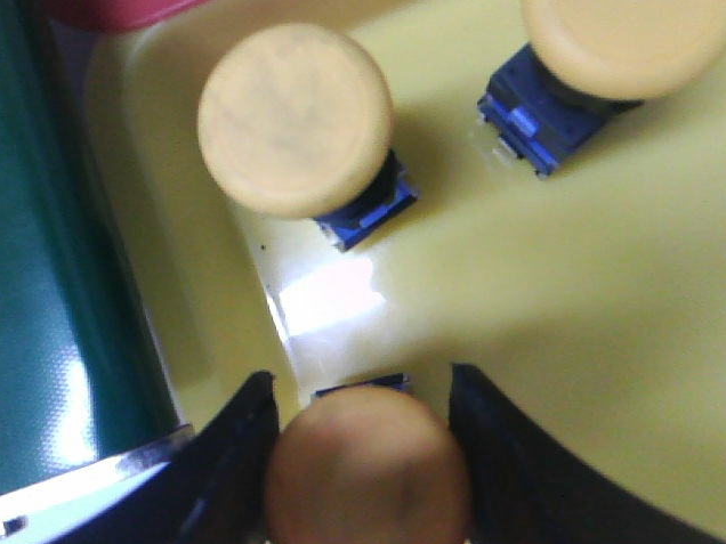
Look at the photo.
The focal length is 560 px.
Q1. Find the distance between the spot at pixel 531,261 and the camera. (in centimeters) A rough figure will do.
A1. 18 centimeters

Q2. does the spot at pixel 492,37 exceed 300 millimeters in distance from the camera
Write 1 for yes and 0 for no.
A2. 0

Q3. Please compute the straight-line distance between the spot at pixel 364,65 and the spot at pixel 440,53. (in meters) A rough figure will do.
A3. 0.08 meters

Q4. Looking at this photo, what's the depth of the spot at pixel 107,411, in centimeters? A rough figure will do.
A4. 12 centimeters

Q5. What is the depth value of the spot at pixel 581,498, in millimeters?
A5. 70 millimeters

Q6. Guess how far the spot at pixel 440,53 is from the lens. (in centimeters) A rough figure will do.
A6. 18 centimeters

